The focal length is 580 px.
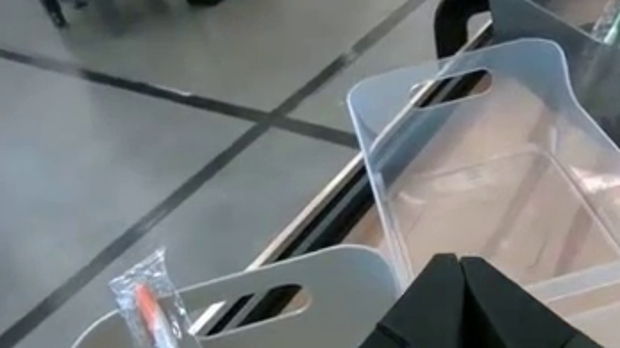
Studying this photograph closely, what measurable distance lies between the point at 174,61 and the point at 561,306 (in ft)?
9.432

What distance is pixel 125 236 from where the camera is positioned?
1.920 meters

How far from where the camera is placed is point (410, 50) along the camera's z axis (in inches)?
96.79

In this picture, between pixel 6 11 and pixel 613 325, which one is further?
pixel 6 11

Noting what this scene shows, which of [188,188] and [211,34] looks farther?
[211,34]

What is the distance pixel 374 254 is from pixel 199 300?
0.264 feet

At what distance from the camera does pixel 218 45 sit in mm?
2987

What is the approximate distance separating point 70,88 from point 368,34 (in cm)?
144.7

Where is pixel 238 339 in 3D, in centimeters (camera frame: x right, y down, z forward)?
(-3.2, 7.7, 27.6)

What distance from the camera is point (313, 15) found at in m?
3.031

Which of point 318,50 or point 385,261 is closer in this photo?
point 385,261

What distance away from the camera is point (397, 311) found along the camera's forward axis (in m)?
0.079

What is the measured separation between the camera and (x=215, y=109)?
96.78 inches

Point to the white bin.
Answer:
(279, 304)

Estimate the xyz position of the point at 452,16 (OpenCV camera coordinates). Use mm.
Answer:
(140, -153, 553)

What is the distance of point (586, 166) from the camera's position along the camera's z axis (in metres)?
0.334

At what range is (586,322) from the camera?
23.3 cm

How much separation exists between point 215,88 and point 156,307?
2.421m

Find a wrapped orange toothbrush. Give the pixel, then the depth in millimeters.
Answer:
(150, 327), 249 millimeters
